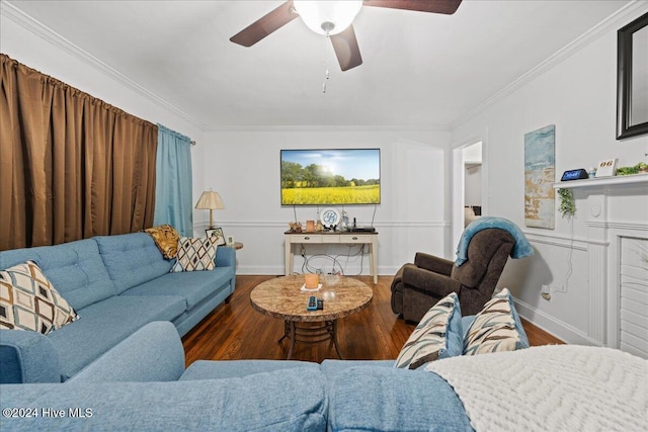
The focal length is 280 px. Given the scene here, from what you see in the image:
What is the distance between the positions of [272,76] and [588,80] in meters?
2.61

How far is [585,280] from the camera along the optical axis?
214 centimetres

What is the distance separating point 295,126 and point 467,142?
2.55 metres

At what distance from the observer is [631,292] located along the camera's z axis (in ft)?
6.07

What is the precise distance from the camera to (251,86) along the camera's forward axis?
294cm

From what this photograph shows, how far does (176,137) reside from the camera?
3.63 metres

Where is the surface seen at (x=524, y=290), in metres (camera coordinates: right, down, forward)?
(2.01, 0.75, 2.75)

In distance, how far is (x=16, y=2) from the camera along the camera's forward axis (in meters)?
1.75

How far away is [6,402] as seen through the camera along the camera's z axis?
399 millimetres

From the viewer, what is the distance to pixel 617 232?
1.91 metres

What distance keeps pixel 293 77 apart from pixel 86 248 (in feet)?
7.50

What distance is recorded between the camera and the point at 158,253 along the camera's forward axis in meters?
2.79

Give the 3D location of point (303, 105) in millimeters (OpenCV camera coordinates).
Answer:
(-265, -1408, 3514)

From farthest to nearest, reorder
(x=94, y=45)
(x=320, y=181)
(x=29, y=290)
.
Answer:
(x=320, y=181) → (x=94, y=45) → (x=29, y=290)

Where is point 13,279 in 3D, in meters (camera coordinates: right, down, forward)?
(-1.63, 0.34, 1.45)

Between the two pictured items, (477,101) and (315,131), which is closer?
(477,101)

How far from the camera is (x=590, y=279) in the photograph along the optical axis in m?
2.07

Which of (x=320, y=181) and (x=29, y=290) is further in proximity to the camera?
(x=320, y=181)

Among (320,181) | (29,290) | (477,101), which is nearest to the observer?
(29,290)

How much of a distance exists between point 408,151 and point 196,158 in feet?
11.0

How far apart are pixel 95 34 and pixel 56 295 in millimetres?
1894

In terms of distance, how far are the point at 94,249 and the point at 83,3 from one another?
5.50ft

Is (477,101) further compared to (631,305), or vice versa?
(477,101)
